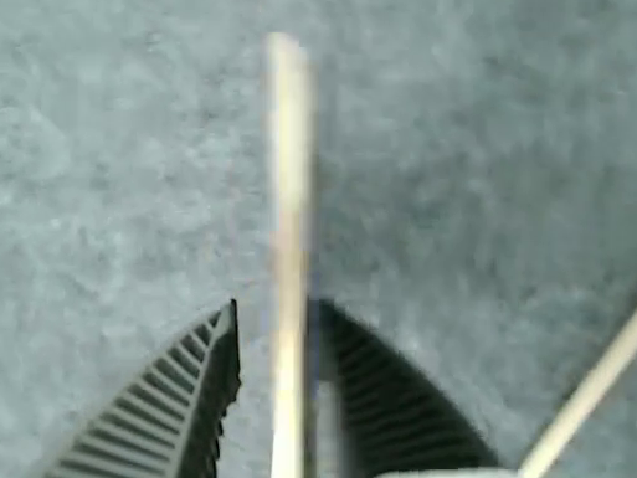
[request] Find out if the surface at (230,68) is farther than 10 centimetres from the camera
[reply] yes
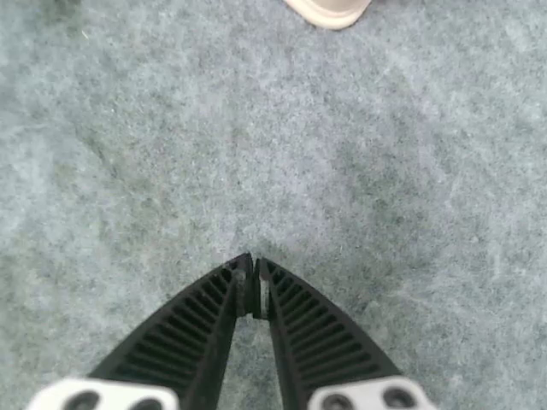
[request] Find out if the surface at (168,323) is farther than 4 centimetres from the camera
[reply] yes
